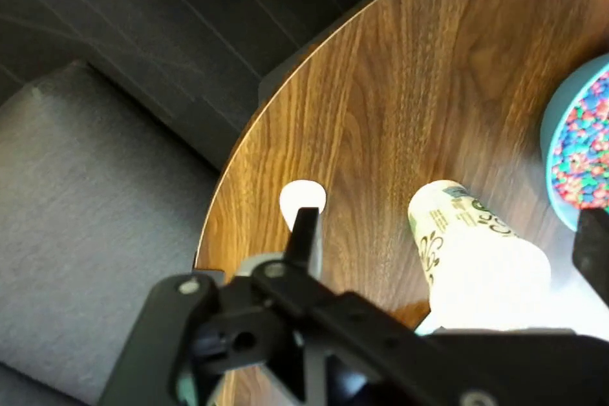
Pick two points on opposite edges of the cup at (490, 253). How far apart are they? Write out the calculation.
Real span: about 8.7 cm
Opposite edges: (420, 259), (541, 249)
Apparent span = sqrt((541 - 420)^2 + (259 - 249)^2) = 121 px
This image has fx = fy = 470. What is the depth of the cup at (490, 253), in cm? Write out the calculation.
Distance from the camera = focal length * real span / apparent span = 470 * 8.7 / 121 = 33.8 cm
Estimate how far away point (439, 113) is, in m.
0.394
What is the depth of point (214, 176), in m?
1.364
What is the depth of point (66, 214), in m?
1.064
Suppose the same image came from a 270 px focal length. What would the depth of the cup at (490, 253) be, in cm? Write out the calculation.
Distance from the camera = focal length * real span / apparent span = 270 * 8.7 / 121 = 19.4 cm
